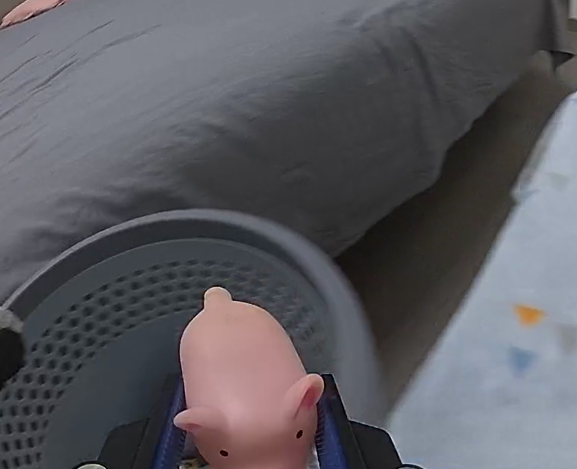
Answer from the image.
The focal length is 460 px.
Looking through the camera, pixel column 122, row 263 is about 0.326m away.
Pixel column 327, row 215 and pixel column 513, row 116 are 0.932m apart.
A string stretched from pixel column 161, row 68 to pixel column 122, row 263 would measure 0.299m.
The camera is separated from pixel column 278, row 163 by 0.485m.
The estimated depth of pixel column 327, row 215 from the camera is 0.565m.
